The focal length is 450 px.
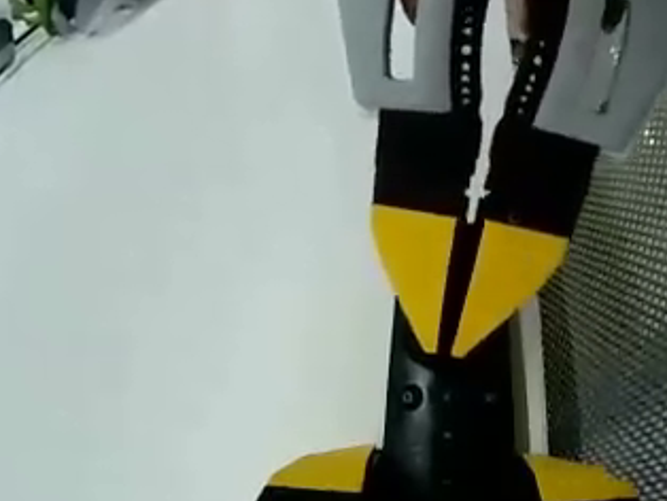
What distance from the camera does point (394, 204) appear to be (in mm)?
106

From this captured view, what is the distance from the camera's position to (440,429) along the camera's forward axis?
106 millimetres

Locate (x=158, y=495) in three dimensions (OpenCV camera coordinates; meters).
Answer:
(-0.069, 0.085, 0.136)

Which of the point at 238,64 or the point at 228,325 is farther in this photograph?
the point at 238,64

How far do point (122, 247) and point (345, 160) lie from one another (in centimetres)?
12.4

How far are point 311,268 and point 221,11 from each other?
0.35m

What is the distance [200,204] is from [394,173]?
0.14 m

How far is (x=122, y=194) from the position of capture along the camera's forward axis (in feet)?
0.80

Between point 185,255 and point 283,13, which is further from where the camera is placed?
point 283,13

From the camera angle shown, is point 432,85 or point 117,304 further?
point 117,304

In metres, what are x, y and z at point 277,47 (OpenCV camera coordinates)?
(-0.050, -0.152, 0.320)

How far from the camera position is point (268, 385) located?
0.15 meters

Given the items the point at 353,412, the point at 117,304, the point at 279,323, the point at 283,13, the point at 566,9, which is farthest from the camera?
the point at 283,13

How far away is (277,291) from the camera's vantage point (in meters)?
0.18

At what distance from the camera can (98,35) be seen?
476 mm

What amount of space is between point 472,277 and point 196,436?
0.11 m

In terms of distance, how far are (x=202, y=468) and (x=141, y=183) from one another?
0.543ft

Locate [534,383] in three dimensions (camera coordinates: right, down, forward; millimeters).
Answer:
(64, 45, 133)

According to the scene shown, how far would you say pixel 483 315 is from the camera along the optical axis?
0.366ft

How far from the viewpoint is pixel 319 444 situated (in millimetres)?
138

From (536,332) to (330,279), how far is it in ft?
0.27

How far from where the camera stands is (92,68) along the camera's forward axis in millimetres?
397

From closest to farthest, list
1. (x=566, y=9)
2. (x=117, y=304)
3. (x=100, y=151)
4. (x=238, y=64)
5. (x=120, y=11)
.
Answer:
(x=566, y=9) → (x=117, y=304) → (x=100, y=151) → (x=238, y=64) → (x=120, y=11)
